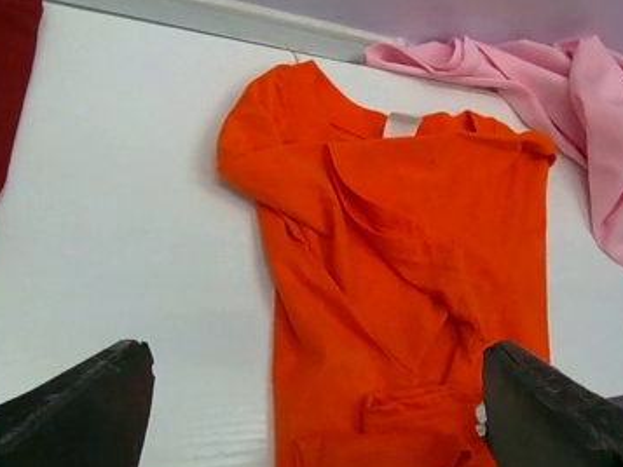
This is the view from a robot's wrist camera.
Prompt: Pixel 332,89 is how far from the camera (cm)?
Response: 51.8 cm

Prompt: Depth reading at pixel 121,46 (cm)?
Response: 47.6 cm

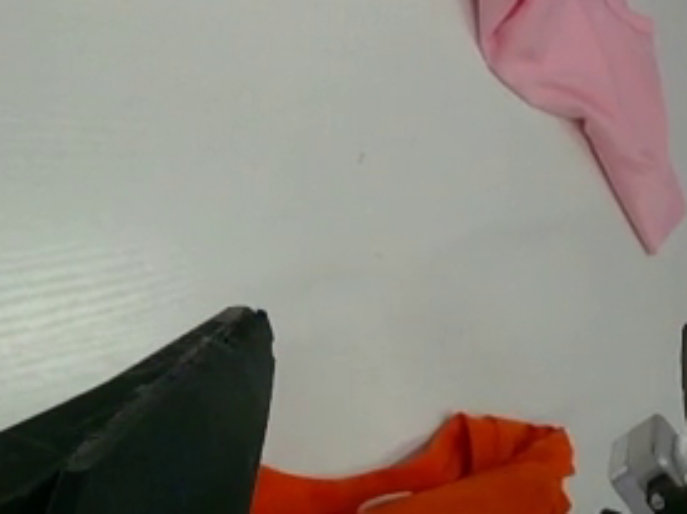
Prompt: Pixel 615,412 is how far from the camera (cm)?
Response: 62.7 cm

Prompt: Depth reading at pixel 448,268 (cm)?
Response: 53.1 cm

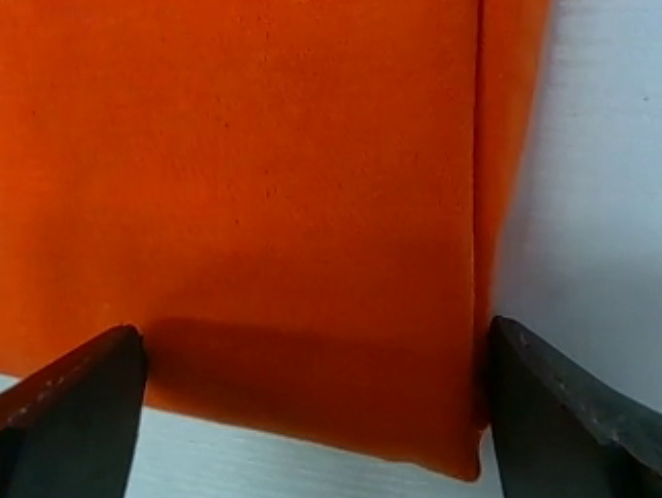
Prompt: Pixel 515,201 is how far from the camera (cm)?
Response: 14.3 cm

Prompt: Depth reading at pixel 648,218 (cm)?
Response: 13.6 cm

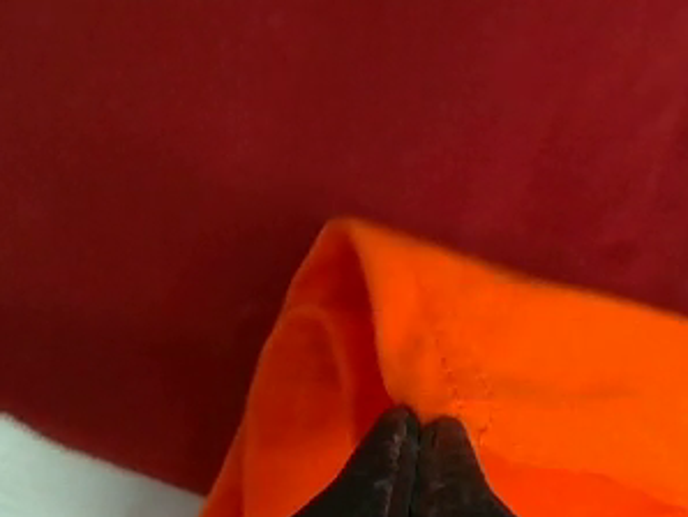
Prompt: Pixel 77,444 is how far from the camera (cm)?
Response: 18.9 cm

Prompt: Depth reading at pixel 51,176 (cm)?
Response: 18.3 cm

